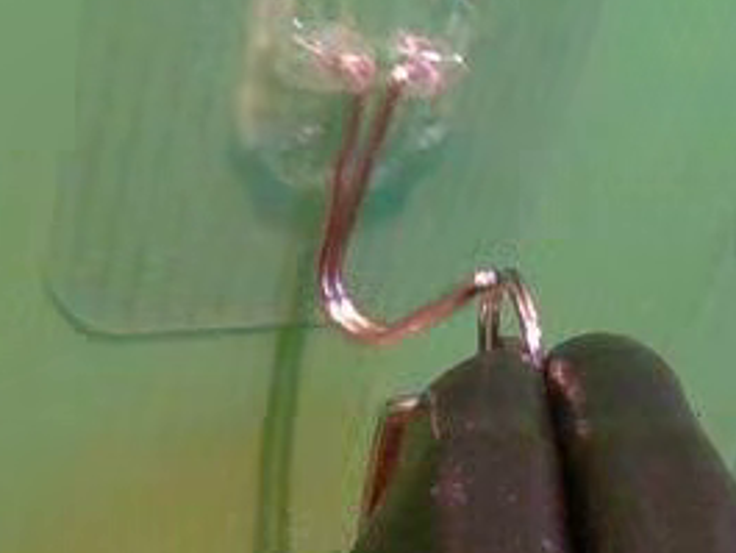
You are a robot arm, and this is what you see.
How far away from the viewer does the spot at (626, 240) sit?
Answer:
Roughly 6.3in
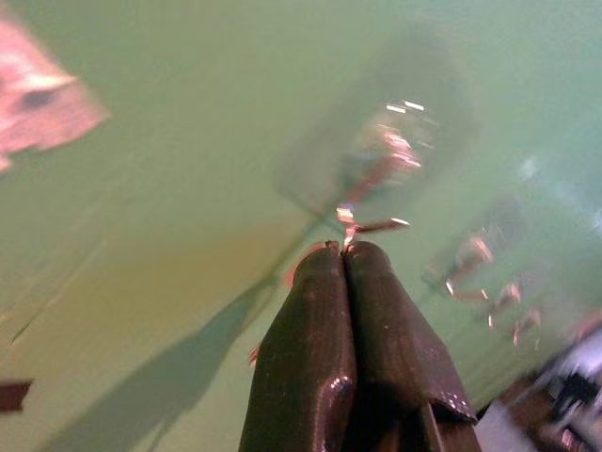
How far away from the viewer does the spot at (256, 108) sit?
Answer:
Roughly 3.7in
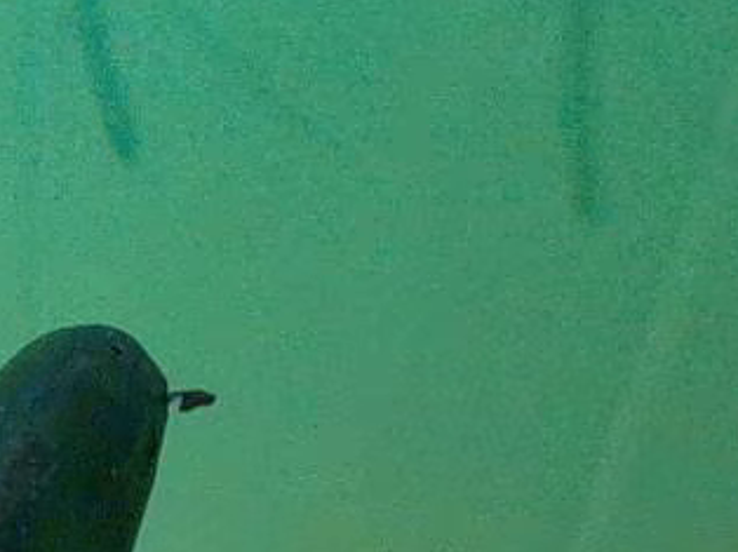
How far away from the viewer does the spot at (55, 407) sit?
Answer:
Roughly 3.1in
